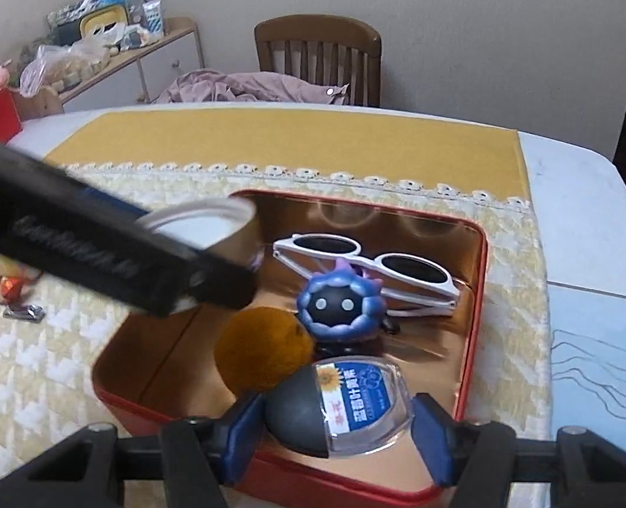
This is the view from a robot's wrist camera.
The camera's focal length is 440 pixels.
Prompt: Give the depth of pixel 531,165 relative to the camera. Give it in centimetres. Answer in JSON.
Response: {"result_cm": 44.1}

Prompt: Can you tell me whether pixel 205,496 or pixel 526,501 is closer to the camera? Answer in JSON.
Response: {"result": "pixel 205,496"}

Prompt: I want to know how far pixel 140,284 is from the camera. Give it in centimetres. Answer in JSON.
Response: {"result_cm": 10.9}

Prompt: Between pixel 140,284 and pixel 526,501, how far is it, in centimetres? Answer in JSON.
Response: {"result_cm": 21.3}

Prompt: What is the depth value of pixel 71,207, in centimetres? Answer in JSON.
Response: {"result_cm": 9.5}

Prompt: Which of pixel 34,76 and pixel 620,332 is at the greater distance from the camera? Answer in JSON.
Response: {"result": "pixel 34,76"}

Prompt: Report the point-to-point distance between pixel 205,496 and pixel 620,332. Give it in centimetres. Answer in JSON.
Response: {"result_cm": 31.7}

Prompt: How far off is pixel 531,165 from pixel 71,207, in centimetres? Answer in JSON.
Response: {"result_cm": 46.5}

